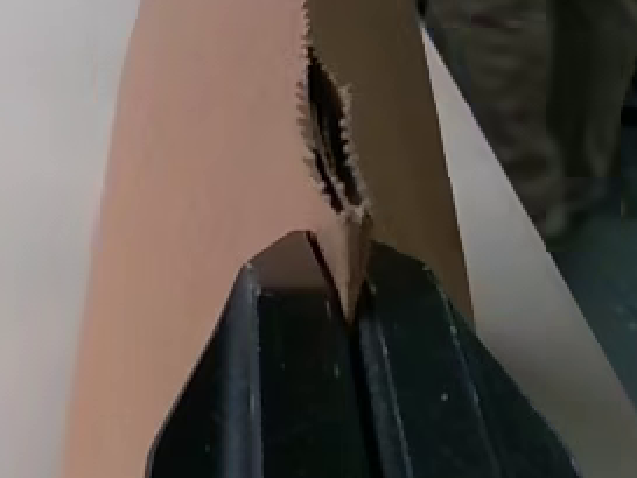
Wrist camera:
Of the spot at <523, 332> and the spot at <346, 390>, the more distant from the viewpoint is the spot at <523, 332>.
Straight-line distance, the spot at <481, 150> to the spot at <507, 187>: 3 cm.
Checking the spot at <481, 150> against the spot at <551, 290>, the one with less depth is the spot at <551, 290>.
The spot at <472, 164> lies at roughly 37 cm from the camera.
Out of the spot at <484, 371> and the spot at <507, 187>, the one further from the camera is the spot at <507, 187>.
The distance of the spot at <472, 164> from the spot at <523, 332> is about 10 cm.
